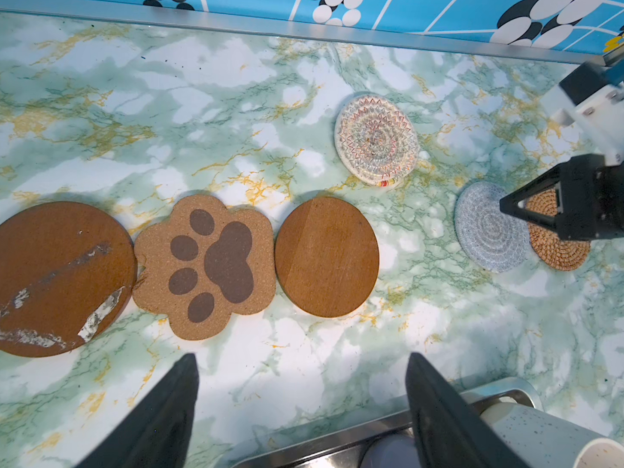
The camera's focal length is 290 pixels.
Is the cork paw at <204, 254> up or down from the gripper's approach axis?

Down

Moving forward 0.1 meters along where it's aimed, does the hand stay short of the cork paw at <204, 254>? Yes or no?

Yes

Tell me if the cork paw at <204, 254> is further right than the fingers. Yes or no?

No

